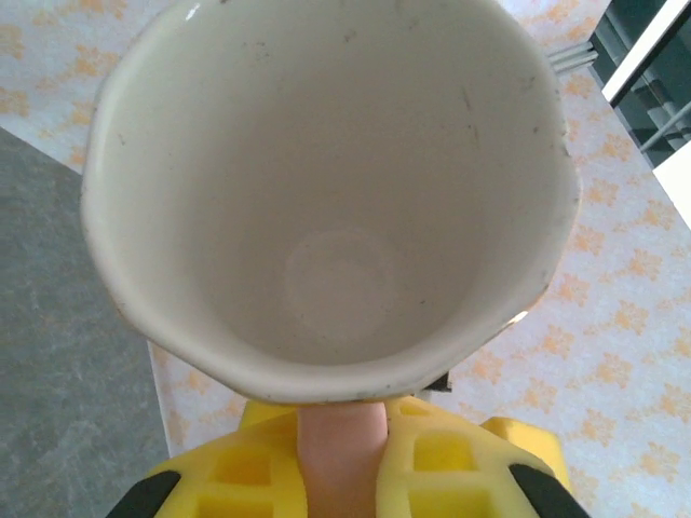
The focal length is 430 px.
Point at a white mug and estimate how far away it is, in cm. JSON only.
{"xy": [332, 189], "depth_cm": 13.1}
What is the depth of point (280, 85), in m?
0.101
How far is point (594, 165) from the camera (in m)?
0.769
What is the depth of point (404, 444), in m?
0.071
